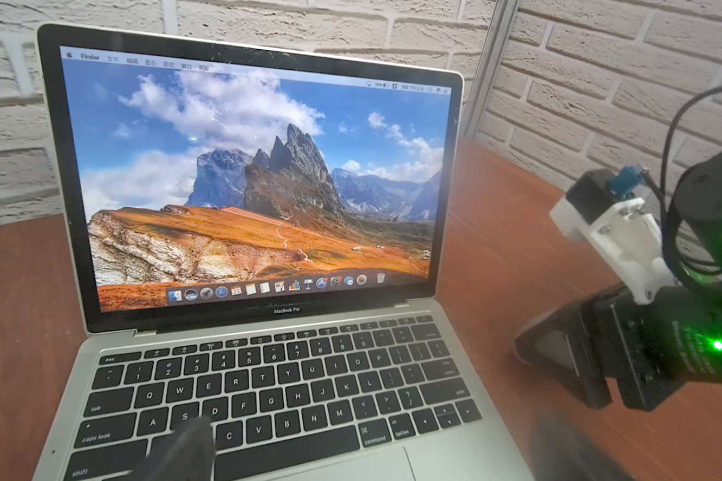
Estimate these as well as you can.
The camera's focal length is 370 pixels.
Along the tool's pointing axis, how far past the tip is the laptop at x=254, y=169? 21.6cm
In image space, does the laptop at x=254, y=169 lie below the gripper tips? no
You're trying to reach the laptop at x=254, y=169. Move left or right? left
